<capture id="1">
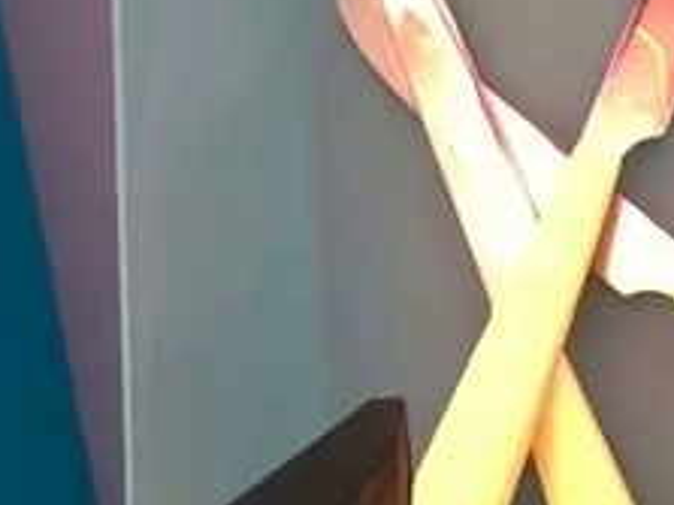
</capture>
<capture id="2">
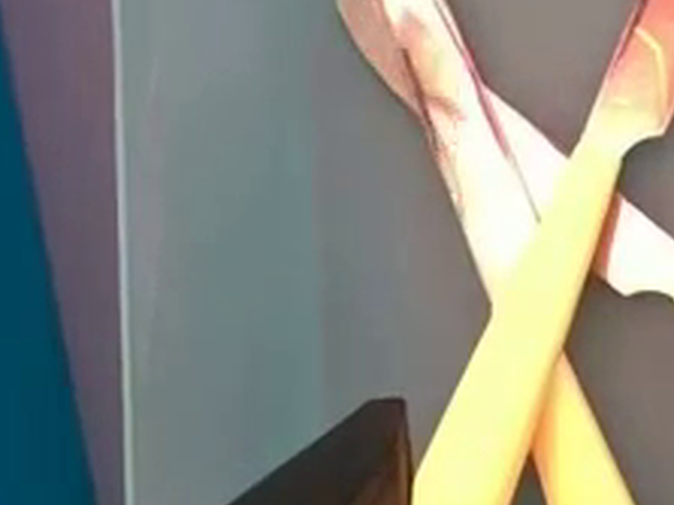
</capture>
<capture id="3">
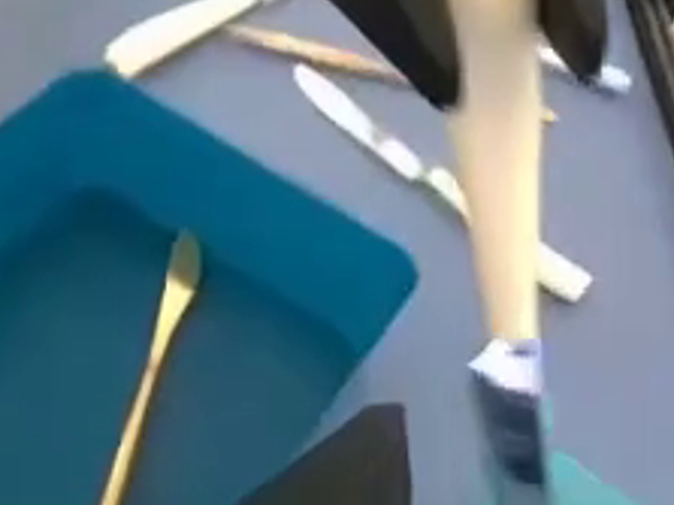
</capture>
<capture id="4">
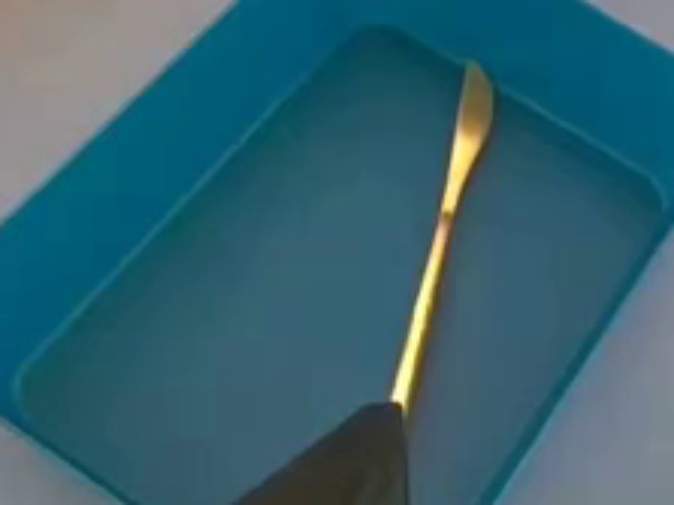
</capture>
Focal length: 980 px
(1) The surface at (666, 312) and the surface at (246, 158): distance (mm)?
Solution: 188 mm.
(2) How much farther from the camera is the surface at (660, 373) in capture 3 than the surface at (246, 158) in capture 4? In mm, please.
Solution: 98 mm.
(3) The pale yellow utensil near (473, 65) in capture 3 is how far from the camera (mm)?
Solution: 162 mm.
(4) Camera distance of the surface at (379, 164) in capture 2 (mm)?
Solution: 233 mm.
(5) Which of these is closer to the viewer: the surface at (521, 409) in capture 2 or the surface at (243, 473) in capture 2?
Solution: The surface at (521, 409) in capture 2.
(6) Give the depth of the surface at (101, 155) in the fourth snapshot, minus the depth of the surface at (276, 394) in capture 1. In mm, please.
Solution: 132 mm.
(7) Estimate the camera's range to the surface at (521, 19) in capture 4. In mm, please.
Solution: 411 mm.
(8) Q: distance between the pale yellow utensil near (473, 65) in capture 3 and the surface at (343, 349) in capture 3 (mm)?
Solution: 340 mm.
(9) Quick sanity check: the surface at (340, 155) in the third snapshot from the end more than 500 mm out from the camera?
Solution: No.
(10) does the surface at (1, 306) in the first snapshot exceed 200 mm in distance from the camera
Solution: Yes.
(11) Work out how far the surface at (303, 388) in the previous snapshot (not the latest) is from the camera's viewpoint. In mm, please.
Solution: 474 mm.
